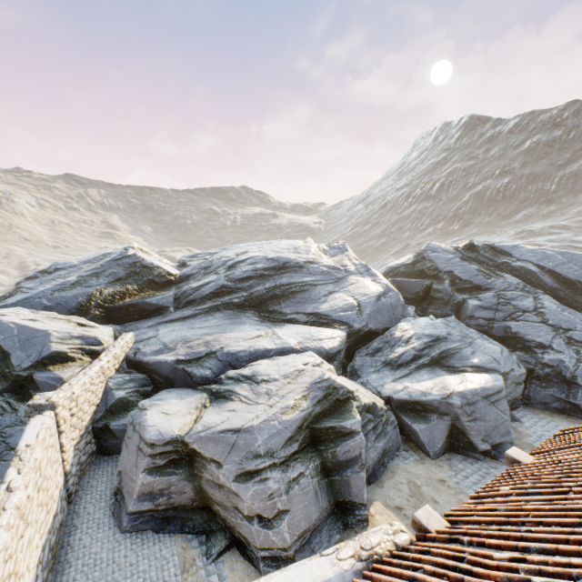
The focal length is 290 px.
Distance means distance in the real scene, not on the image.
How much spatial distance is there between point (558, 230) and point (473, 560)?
216ft

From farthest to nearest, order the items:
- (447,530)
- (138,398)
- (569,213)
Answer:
1. (569,213)
2. (138,398)
3. (447,530)

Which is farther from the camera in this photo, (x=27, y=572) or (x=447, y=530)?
(x=27, y=572)

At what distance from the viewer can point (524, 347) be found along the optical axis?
47.4ft

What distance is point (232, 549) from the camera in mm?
7215

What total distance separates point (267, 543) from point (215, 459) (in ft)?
6.98

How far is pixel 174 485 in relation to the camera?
768 cm

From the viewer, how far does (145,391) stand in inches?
473

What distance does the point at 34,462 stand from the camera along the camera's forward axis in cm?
619

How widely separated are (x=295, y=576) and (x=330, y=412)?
15.5 ft

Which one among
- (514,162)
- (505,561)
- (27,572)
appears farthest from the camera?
(514,162)

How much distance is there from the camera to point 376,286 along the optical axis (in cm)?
1673

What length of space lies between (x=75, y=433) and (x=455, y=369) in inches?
553

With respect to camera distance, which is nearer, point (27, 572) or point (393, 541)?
point (393, 541)

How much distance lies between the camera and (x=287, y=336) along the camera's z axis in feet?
42.9

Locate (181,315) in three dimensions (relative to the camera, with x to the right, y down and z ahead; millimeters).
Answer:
(-5949, 1308, 15797)

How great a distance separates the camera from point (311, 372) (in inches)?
369

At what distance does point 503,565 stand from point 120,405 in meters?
11.7

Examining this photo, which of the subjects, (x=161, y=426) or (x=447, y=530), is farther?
(x=161, y=426)

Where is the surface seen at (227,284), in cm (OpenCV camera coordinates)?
(-371, -40, 1709)

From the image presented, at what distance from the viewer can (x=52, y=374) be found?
10109 millimetres

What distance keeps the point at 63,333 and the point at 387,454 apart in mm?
12988

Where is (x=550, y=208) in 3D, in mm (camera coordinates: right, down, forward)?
(56682, -17967, 63531)
